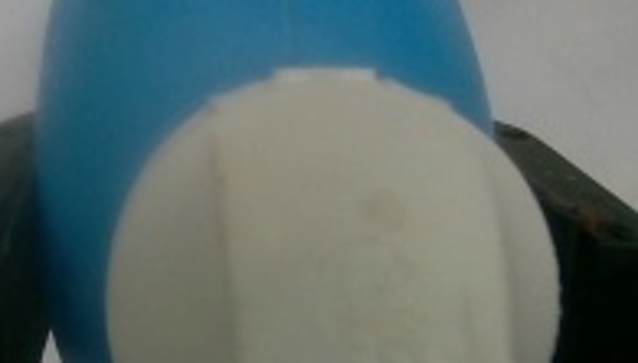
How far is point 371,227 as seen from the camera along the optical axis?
0.190ft

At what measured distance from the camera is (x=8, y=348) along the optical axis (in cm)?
7.2

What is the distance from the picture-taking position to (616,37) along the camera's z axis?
0.875ft

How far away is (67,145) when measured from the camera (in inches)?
2.97

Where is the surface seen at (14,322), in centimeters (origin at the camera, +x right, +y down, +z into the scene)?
(-3.3, 1.5, 7.3)

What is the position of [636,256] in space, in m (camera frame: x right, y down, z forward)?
(0.031, 0.007, 0.080)

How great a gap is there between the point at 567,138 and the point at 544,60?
1.15 inches

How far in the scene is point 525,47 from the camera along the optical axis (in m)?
0.26

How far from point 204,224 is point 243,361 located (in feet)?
0.04

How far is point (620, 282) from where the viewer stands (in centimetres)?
8.0

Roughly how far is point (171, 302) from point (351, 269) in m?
0.01

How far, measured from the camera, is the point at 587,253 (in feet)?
0.27

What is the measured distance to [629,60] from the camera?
0.27m

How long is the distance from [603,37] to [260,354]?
0.24m

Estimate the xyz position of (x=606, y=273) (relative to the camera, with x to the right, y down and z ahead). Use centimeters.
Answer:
(2.8, 0.9, 8.0)

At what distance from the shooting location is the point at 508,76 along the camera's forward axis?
26.1 cm
